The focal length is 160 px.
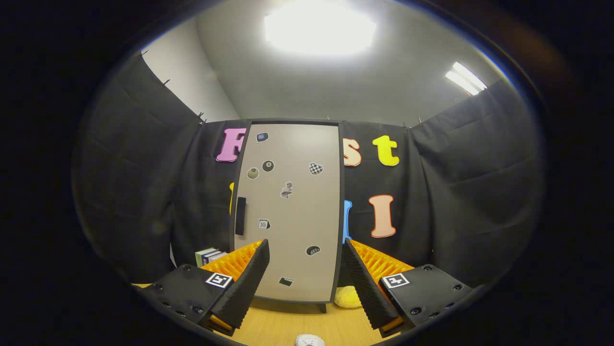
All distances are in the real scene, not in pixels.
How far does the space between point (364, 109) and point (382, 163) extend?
1579 millimetres

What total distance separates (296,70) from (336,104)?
847mm

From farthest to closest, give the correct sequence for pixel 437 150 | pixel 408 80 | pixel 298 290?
pixel 408 80
pixel 437 150
pixel 298 290

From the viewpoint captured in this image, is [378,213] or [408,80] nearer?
[378,213]

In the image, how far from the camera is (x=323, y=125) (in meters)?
0.586

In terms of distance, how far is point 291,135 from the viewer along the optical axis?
0.570m

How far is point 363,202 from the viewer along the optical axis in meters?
0.918

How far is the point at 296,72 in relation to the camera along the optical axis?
1.579 meters

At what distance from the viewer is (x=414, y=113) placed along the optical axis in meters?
1.885

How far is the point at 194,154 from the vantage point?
1.000 m

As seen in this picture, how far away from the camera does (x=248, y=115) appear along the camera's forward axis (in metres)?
2.521

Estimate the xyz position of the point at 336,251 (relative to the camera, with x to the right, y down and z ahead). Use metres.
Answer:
(0.082, 0.276, 0.470)

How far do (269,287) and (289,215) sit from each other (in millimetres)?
339

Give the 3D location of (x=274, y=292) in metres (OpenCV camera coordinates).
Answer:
(-0.139, 0.490, 0.433)

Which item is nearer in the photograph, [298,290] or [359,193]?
[298,290]

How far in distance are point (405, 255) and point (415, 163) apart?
733mm

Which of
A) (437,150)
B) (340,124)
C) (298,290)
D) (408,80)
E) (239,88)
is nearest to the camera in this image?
(298,290)

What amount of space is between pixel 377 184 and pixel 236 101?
2.579 metres

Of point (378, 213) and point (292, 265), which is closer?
point (292, 265)

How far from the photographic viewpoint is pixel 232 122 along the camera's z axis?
1099 mm

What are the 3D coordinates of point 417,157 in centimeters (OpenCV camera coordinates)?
(77.7, -18.0, 96.0)

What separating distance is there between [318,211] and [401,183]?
2.430ft

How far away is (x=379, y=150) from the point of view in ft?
3.365
